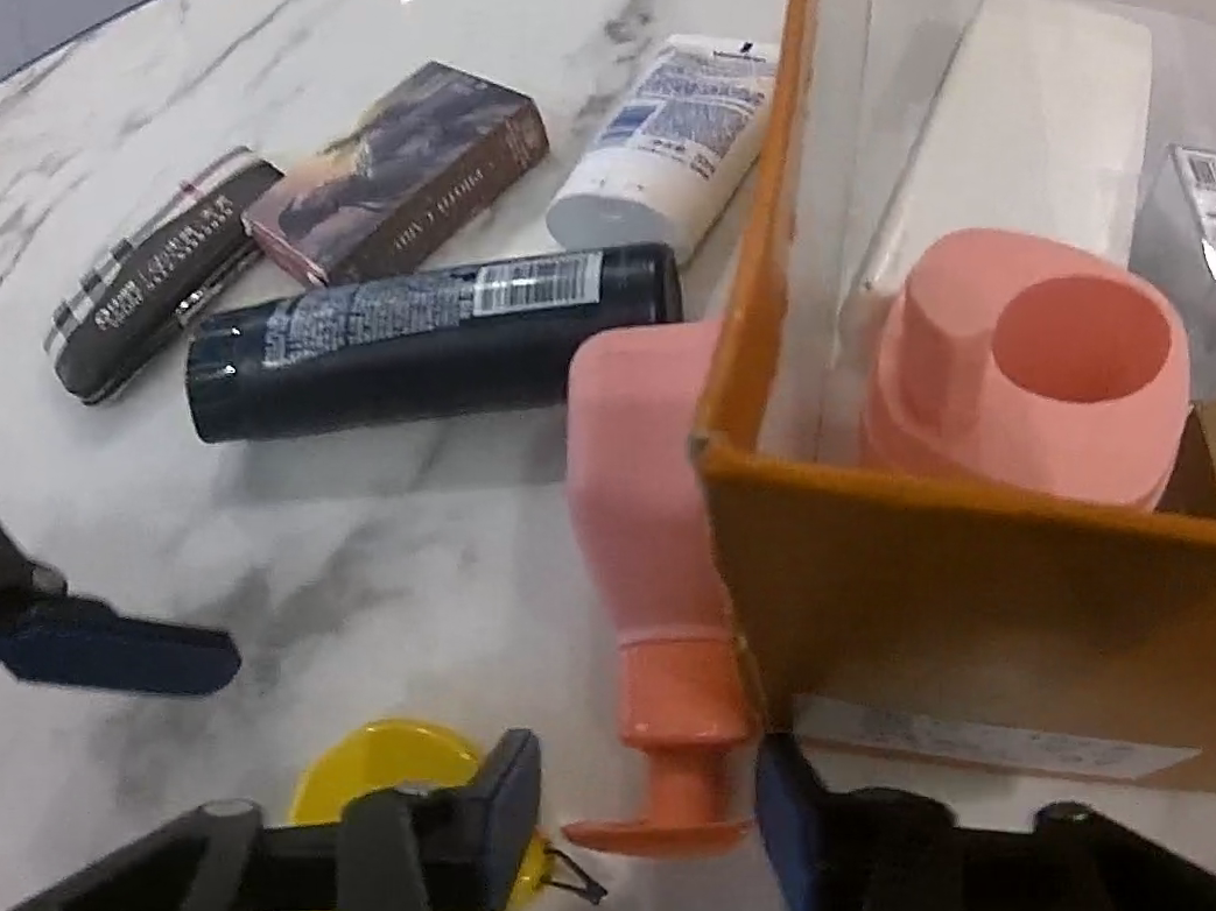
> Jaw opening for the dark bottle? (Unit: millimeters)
37mm
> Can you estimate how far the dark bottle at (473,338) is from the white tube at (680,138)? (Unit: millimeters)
83mm
